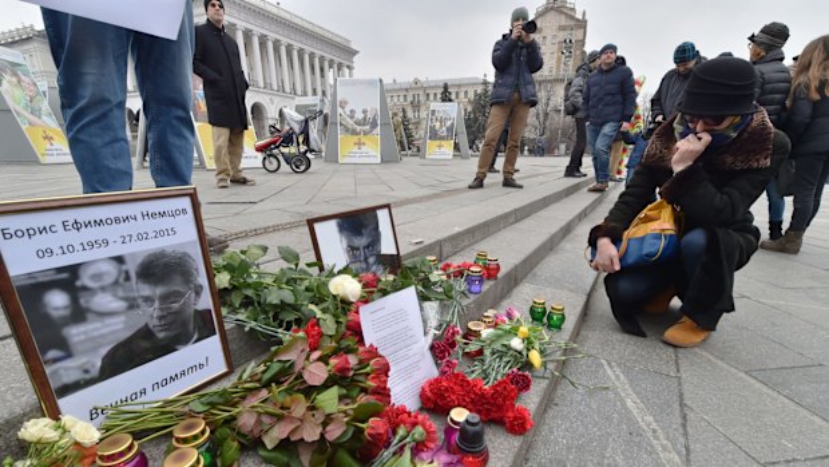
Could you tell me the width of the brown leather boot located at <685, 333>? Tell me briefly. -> About 0.1 metres across.
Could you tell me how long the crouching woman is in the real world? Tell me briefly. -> Around 1.0 metres, longest side.
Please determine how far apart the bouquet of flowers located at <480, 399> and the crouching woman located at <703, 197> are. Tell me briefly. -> Best guess: 1.0 metres.
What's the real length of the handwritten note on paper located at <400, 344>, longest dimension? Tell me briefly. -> 0.3 metres, roughly.
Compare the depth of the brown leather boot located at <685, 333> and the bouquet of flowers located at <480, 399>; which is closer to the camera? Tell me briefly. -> Closer: the bouquet of flowers
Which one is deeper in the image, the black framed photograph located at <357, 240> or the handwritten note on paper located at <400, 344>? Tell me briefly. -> Looks like the black framed photograph.
